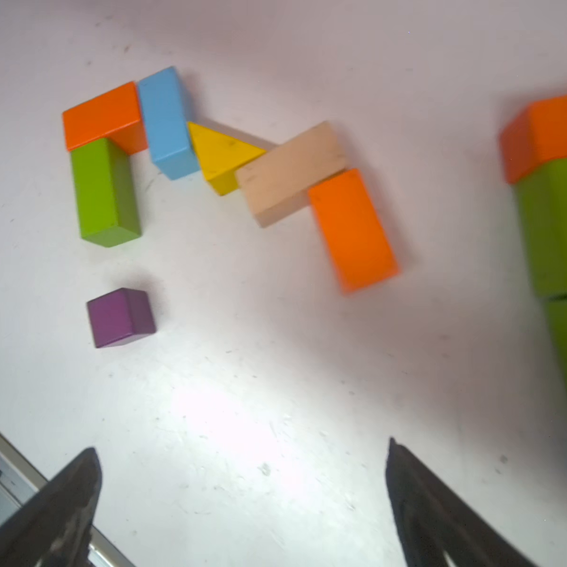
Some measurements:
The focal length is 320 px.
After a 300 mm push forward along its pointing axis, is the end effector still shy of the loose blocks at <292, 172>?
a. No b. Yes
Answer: a.
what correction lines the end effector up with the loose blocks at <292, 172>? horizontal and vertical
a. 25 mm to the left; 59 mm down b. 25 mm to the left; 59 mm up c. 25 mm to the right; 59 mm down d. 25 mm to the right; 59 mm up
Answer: d.
